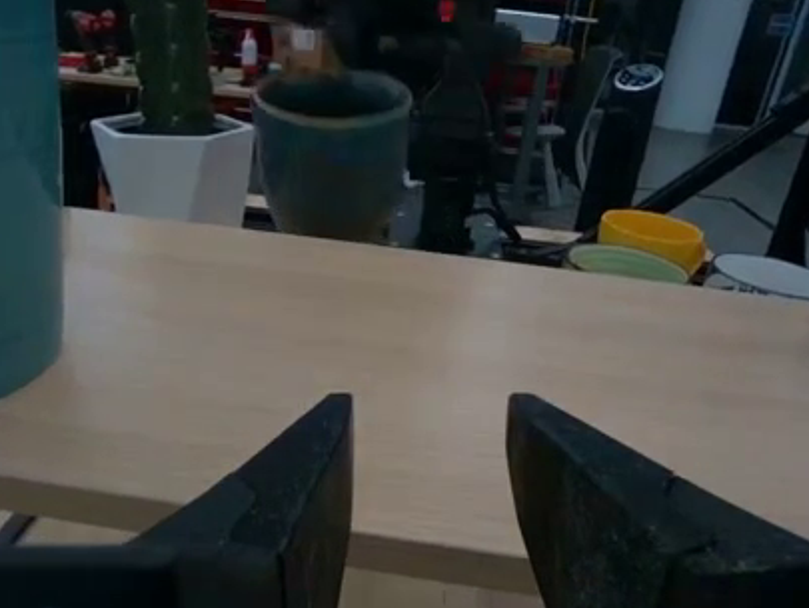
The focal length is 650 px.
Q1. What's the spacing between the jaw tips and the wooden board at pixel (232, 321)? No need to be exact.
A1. 6 inches in a straight line.

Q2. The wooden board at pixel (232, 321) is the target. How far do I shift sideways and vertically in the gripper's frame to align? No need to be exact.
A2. Move 3 inches to the left and 1 inch down.

